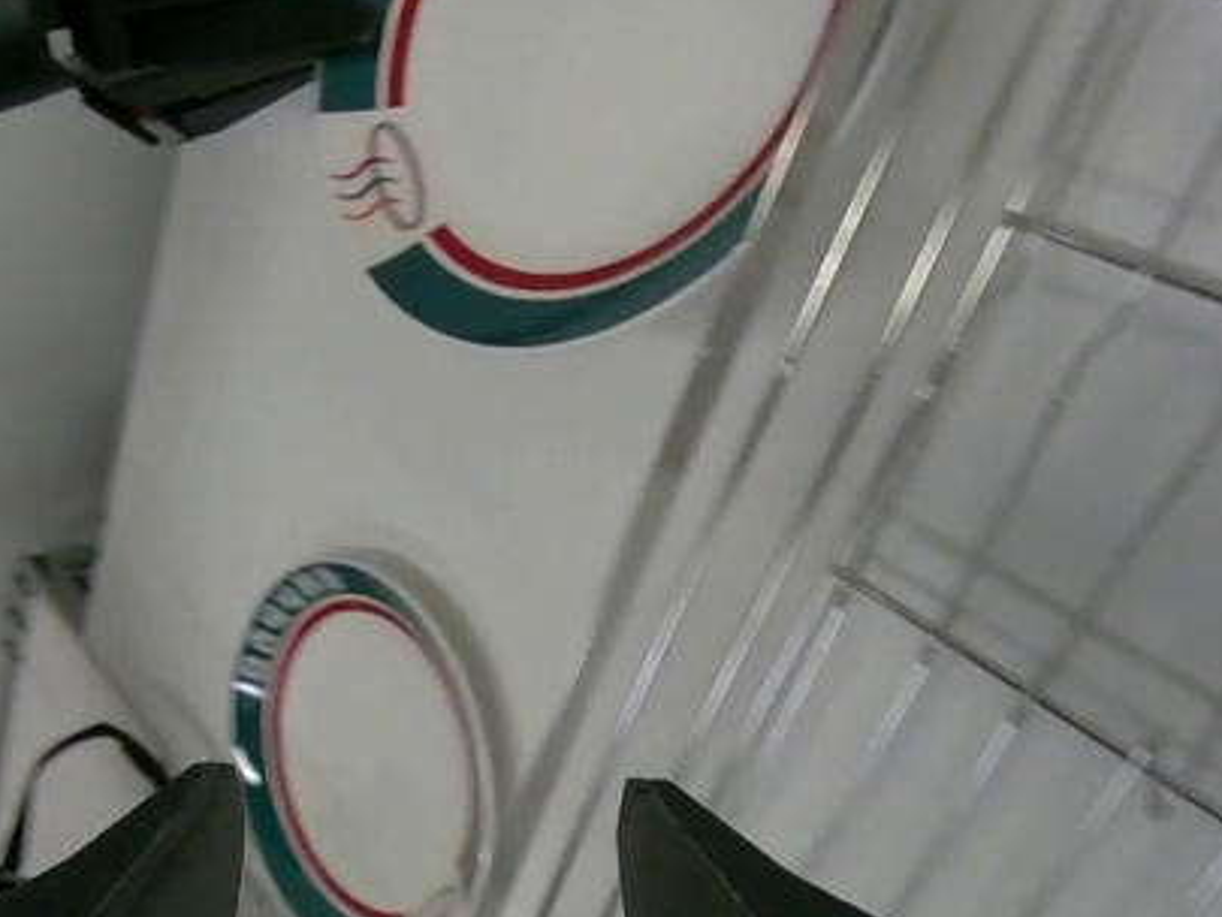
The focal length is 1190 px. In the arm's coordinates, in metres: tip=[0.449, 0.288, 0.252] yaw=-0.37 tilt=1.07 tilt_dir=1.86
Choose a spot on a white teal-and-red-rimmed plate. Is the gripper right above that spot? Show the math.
White teal-and-red-rimmed plate: at (366, 761)
Spot straight below the gripper: (1141, 644)
Gap right in the picture ≈ -0.343 m
Gap up in the picture ≈ -0.085 m
Picture right, in the arm's axes = (cos(yaw), sin(yaw)) = (cos(-0.37), sin(-0.37)) = (0.932, -0.362)
Picture up, in the arm's axes = (-sin(yaw), cos(yaw)) = (0.362, 0.932)
Move = gap right * picture right + gap up * picture up = -0.343 * (0.932, -0.362) + (-0.085) * (0.362, 0.932) = (-0.350, 0.045) m
Target = tip + move = (0.449, 0.288) + (-0.350, 0.045) = (0.099, 0.333) m
Length of the move = sqrt((-0.350)^2 + 0.045^2) = 0.353 m
Lined up (within 0.02 m)? 0.353 >= 0.02, so no
